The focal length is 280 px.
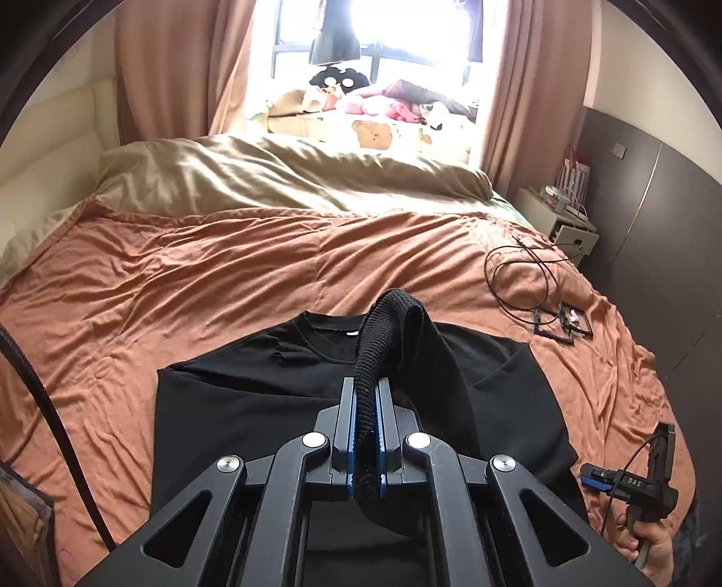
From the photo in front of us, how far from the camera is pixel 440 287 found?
0.52m

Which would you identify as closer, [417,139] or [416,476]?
[416,476]

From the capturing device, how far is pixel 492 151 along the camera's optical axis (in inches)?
45.49

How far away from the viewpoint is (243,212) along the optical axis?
0.61 m

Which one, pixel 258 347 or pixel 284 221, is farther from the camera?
pixel 284 221

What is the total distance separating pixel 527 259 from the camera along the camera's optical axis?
0.59 metres

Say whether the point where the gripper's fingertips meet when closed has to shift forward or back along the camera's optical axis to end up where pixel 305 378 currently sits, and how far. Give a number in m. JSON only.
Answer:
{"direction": "forward", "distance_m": 0.241}

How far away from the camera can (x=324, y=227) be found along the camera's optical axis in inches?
24.31

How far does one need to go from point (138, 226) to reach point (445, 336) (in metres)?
0.80

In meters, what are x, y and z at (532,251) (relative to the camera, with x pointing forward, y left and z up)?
(0.621, -0.450, 0.161)

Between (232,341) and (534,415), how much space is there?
48.9cm

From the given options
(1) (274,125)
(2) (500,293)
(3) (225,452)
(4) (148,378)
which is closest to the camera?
(3) (225,452)

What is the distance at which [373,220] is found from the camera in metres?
0.62

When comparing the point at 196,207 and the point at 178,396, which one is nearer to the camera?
the point at 178,396

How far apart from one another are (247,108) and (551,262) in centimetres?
130.8

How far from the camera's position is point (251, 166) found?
0.69 meters

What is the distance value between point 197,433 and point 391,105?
5.107 ft

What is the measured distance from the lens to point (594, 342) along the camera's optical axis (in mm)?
465

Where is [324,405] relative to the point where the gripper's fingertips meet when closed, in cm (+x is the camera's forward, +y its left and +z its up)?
(21.2, 4.9, -8.6)

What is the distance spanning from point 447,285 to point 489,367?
0.615 feet

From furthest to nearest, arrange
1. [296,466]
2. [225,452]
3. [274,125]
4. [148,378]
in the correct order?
[274,125], [148,378], [225,452], [296,466]

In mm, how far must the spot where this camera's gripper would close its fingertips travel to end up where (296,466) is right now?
68

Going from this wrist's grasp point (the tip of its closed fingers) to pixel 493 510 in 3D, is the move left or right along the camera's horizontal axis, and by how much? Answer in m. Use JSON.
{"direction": "right", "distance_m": 0.033}

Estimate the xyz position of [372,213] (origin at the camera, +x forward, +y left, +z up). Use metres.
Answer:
(0.691, -0.025, 0.257)

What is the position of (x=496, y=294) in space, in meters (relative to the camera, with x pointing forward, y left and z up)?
(0.530, -0.279, 0.037)

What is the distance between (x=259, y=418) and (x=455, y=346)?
0.32m

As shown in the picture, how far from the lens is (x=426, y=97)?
1.19 meters
